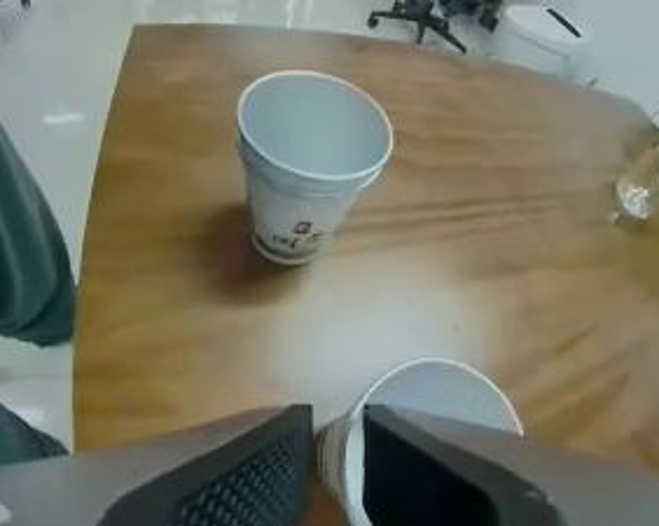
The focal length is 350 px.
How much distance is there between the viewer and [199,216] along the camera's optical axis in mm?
231

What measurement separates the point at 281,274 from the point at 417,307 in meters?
0.095

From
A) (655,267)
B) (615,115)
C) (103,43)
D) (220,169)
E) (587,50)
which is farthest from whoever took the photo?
(587,50)

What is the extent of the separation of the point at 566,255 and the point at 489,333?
5.43 inches

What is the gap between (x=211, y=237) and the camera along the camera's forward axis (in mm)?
227

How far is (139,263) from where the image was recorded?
8.15 inches

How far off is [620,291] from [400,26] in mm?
2348

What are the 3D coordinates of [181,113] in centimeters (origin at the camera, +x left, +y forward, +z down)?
(12.7, 27.0, -12.5)

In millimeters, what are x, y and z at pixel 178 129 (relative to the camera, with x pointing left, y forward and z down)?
(124, 261, -107)

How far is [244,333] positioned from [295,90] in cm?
14.1

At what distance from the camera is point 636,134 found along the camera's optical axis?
1.686 ft

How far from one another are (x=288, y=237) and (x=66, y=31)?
2124 mm

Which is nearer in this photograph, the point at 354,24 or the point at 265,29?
the point at 265,29

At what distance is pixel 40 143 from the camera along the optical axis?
105.1cm

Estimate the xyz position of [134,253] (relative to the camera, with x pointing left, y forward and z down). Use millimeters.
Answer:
(125, 209, -5)

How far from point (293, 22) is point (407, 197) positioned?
2002 millimetres

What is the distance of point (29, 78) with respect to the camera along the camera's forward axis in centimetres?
116.5

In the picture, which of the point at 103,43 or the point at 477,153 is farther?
the point at 103,43

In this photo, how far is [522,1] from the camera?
205.6 centimetres

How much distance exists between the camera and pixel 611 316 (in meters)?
0.279

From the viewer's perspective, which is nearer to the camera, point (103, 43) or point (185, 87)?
point (185, 87)

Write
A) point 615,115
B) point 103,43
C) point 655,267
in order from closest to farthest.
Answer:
1. point 655,267
2. point 615,115
3. point 103,43

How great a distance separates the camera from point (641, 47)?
1381 mm
